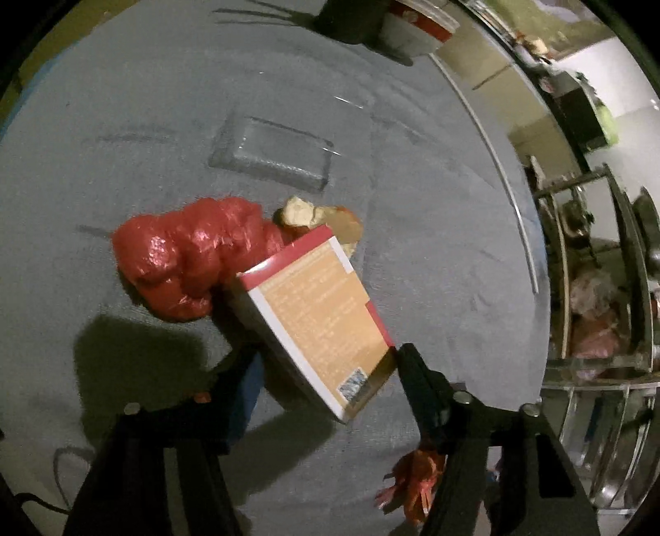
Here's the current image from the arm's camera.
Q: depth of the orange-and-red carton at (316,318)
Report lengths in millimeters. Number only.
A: 96
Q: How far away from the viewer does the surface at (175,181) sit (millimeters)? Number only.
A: 121
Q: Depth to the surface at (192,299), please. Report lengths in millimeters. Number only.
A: 94
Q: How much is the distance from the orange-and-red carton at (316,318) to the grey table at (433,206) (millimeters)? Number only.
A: 173
